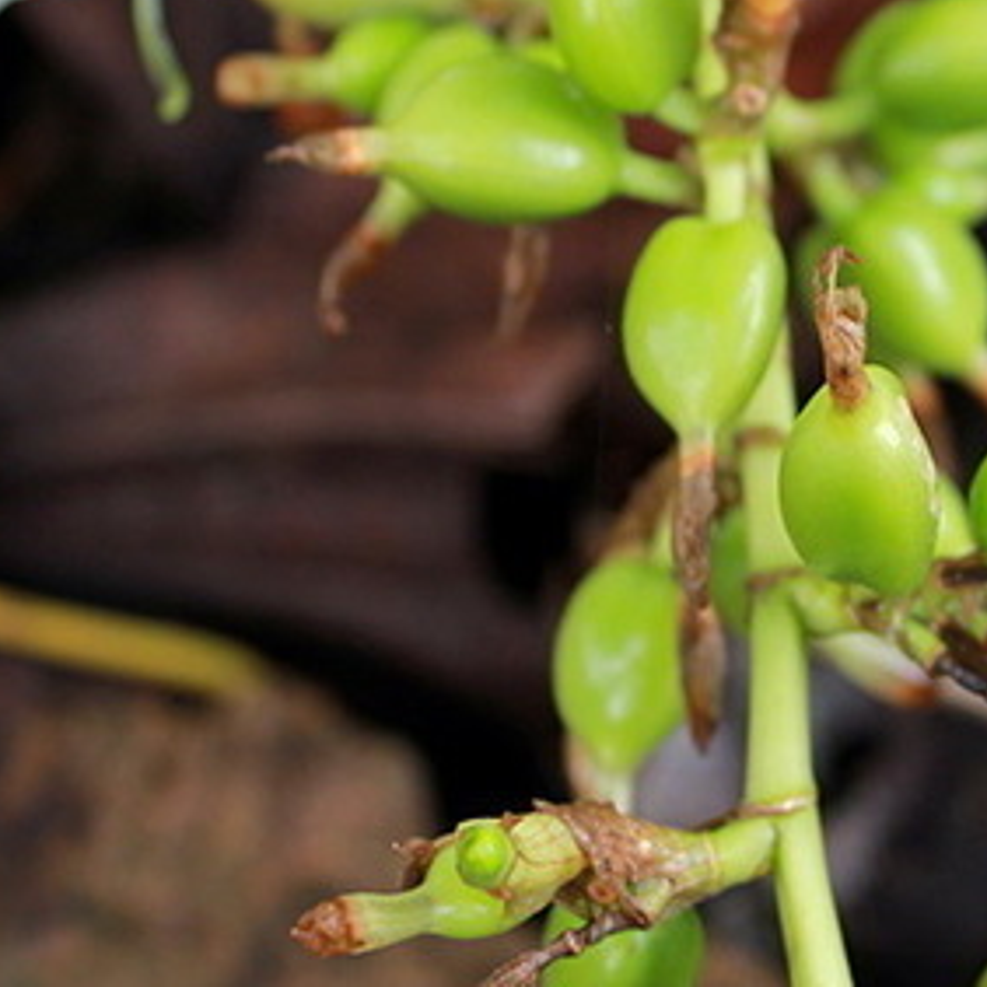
Estimate how far from the lens the thick green stem @ (778,624) is. In centimeters, please.
The thick green stem @ (778,624) sits about 26.8 centimeters away.

